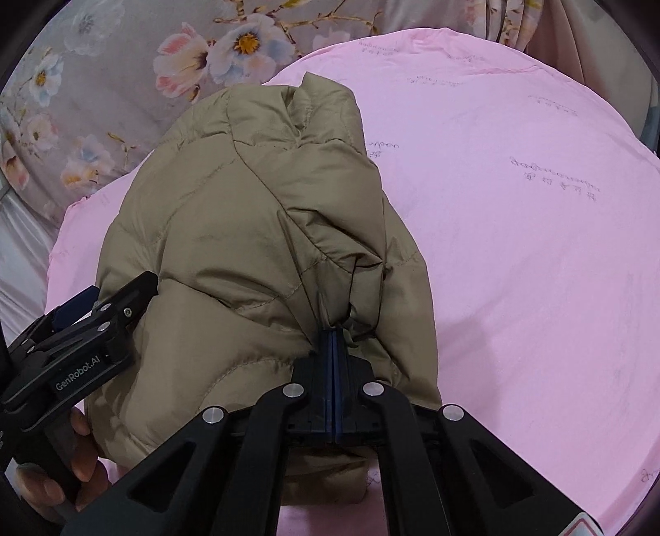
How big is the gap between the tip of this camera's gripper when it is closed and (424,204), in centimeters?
12.3

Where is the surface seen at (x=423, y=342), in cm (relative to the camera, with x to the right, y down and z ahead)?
(4.0, 2.8, 10.4)

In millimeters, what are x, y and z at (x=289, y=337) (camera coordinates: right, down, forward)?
(-18, 26, 105)

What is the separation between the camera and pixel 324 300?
10.9 cm

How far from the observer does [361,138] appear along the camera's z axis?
12.5 cm

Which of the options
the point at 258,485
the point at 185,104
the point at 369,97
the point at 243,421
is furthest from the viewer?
the point at 185,104

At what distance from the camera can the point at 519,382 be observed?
98mm

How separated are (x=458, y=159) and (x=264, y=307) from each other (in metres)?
0.204

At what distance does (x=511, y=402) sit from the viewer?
94 millimetres

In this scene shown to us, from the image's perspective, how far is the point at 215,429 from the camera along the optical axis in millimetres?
56

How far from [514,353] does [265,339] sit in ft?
0.412

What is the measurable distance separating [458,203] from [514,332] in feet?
0.334

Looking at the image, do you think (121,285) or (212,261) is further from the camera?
(121,285)

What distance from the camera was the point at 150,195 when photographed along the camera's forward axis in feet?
0.452

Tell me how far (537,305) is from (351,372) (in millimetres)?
118

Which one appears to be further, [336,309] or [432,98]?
[432,98]

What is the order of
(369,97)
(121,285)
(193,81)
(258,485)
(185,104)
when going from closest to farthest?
(258,485) < (121,285) < (369,97) < (193,81) < (185,104)

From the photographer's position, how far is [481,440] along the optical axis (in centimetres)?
5.0

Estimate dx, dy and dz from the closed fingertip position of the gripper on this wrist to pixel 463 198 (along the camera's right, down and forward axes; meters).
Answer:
(0.098, -0.096, 0.039)

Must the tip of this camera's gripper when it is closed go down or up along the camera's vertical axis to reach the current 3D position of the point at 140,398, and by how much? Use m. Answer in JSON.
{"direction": "down", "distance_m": 0.018}

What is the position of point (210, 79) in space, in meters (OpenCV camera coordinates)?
(-0.316, -0.512, 0.458)

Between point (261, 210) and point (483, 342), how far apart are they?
0.426ft

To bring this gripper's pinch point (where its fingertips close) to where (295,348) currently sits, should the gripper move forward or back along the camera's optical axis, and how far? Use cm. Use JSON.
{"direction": "back", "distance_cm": 2.4}

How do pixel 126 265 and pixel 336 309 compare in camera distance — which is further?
pixel 126 265

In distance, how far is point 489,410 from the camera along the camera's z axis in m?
0.097

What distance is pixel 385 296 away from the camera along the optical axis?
0.363 ft

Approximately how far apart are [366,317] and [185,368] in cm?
8.0
